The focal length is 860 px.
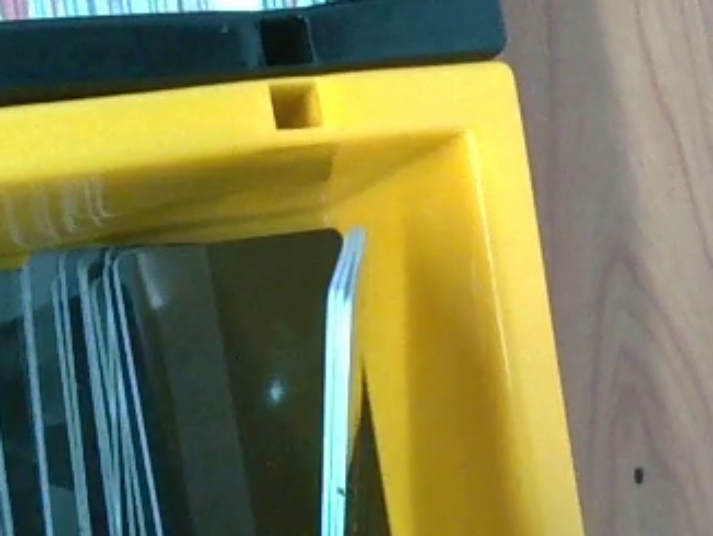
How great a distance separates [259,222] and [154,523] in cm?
6.2

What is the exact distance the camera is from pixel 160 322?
16.7cm

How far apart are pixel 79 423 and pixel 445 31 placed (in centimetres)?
9.8

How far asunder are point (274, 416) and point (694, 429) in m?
0.120

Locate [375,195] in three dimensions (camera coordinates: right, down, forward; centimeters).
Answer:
(0.3, -1.3, 16.1)

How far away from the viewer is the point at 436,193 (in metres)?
0.138

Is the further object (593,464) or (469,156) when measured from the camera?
(593,464)

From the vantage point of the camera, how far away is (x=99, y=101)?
112 mm

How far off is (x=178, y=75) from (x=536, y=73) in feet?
0.424

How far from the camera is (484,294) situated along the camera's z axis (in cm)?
12.8

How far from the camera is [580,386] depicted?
219 mm

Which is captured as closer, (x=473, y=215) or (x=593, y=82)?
(x=473, y=215)

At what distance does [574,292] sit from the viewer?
8.67 inches

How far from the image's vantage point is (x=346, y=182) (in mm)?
153

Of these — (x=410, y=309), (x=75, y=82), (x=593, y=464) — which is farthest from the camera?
(x=593, y=464)

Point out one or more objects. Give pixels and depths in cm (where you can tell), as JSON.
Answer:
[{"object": "yellow bin", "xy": [530, 429], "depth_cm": 12.8}, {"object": "dark grey credit card", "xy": [340, 364]}]

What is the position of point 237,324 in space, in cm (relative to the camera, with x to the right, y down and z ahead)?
(-2.4, 1.2, 17.2)

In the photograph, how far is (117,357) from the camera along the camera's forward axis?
0.537ft
